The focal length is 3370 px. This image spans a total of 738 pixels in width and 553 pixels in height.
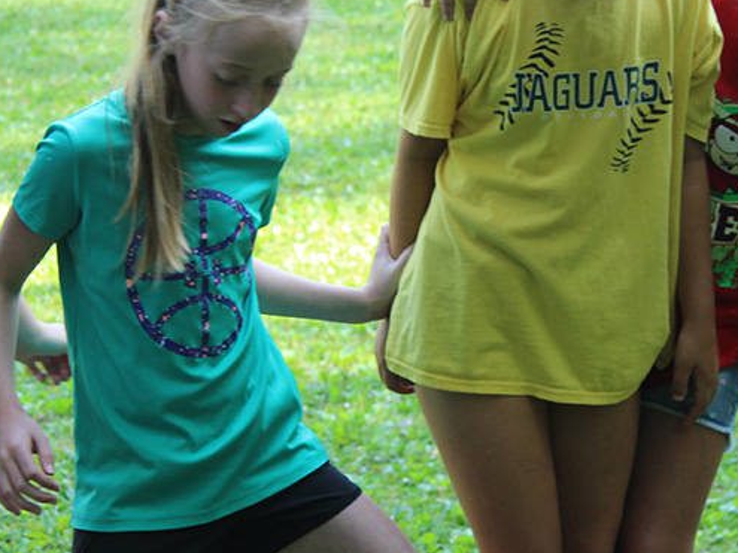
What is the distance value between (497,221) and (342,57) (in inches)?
665

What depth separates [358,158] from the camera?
17.1m

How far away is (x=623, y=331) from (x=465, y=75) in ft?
1.67

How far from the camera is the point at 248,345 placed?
5.16 m

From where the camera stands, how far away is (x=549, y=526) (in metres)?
5.53

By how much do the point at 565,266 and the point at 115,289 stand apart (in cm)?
78

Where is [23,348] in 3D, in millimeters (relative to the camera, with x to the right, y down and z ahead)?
(-559, 116, 5482)

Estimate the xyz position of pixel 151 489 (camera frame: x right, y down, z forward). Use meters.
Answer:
(-0.32, 0.31, 4.94)

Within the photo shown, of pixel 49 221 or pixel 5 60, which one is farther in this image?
pixel 5 60

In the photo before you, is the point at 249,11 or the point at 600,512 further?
the point at 600,512

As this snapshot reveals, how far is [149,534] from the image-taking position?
4.96 metres

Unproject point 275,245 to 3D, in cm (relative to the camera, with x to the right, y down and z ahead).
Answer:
(-40, -13, 1437)

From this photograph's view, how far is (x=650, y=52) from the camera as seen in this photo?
524 cm

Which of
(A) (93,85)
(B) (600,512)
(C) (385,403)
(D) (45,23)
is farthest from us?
(D) (45,23)

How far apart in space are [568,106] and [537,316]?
368 mm

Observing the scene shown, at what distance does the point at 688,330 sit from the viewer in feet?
18.1

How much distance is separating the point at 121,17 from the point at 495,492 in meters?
18.9

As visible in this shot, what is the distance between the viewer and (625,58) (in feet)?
17.0

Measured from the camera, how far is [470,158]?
533 cm

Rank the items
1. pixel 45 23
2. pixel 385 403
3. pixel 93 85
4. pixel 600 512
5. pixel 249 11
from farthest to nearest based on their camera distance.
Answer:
1. pixel 45 23
2. pixel 93 85
3. pixel 385 403
4. pixel 600 512
5. pixel 249 11

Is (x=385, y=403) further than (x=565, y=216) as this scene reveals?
Yes

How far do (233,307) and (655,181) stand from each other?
2.39ft

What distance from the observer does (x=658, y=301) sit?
5450 mm
